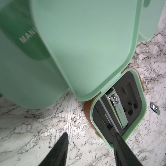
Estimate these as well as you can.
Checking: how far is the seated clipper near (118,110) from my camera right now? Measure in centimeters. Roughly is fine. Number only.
15
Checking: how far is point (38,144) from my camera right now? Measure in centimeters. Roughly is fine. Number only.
11
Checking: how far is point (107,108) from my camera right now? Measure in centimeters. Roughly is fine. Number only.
14
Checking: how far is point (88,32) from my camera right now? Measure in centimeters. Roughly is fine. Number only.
7
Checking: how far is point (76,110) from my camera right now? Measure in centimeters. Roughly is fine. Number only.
13
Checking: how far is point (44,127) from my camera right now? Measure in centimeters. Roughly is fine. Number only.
12
